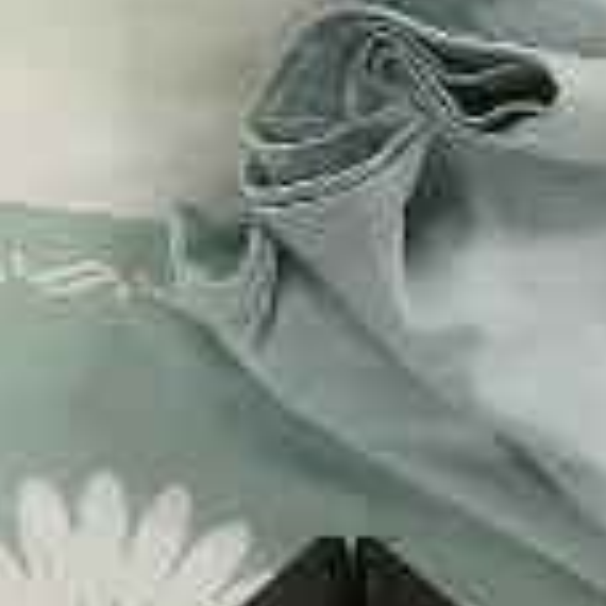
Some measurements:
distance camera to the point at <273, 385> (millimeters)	376
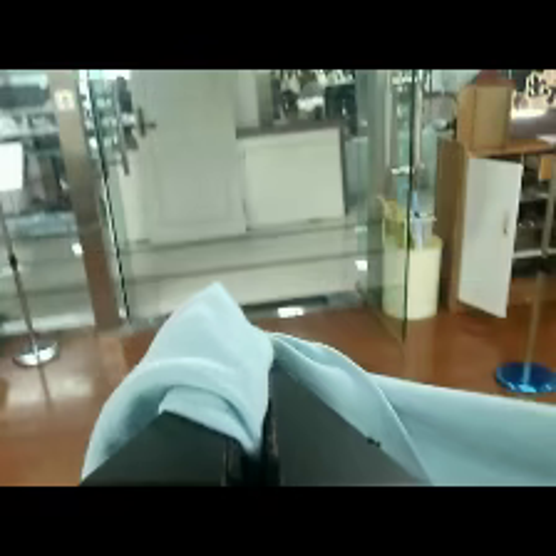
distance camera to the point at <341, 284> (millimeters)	2117
